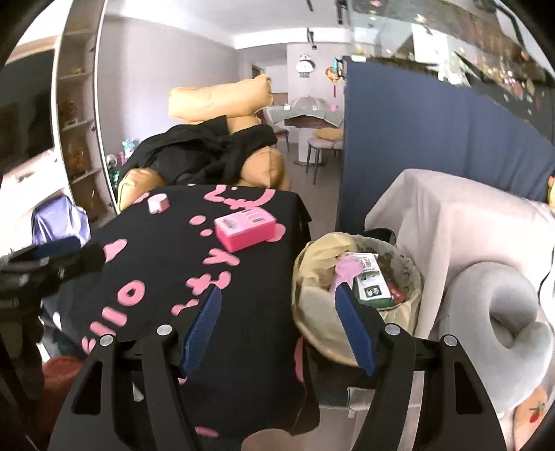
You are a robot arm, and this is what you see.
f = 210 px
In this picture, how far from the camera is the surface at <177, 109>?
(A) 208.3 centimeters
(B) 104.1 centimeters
B
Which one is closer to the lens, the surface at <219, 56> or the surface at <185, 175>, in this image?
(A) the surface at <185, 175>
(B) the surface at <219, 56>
A
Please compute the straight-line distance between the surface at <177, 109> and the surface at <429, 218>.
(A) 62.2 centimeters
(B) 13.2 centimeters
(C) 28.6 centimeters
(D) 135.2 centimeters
D
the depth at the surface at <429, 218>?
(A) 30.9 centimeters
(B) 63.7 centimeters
A
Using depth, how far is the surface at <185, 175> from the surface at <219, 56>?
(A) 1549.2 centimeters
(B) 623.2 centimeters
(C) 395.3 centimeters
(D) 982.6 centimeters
C
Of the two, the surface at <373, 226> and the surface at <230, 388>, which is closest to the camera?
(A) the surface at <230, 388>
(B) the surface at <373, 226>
A
